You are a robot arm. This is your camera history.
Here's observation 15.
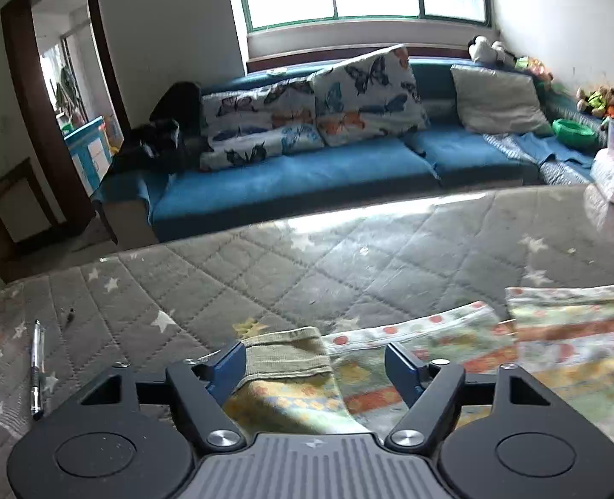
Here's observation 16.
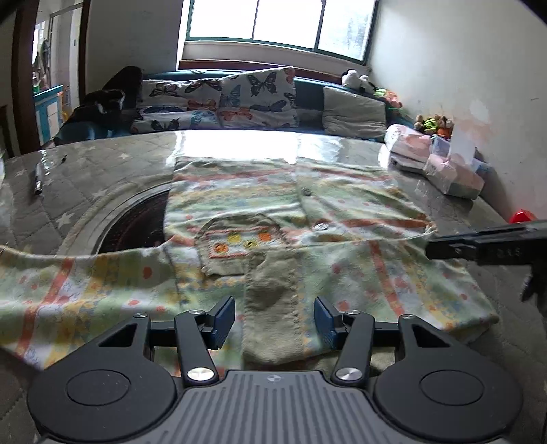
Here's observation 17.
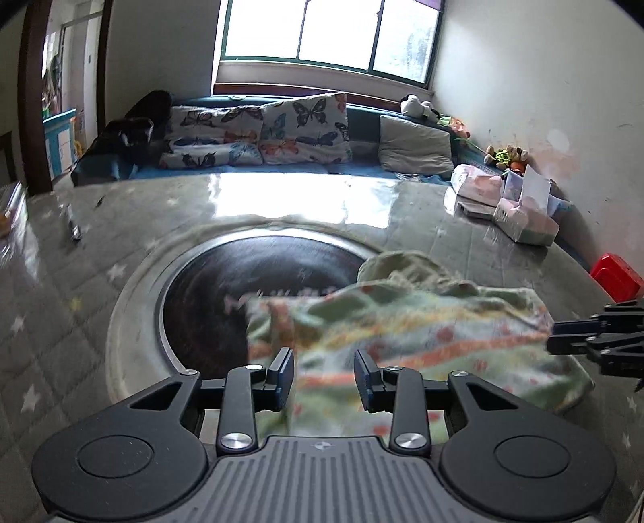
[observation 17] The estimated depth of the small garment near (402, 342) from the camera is 0.23 m.
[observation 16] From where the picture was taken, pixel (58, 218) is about 0.21 m away.
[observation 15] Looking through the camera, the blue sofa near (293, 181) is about 1.16 m away.
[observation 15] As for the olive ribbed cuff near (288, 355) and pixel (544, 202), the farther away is pixel (544, 202).
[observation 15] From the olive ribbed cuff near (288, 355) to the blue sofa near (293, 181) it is 1.03 m.
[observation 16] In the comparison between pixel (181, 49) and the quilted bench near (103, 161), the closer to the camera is the quilted bench near (103, 161).
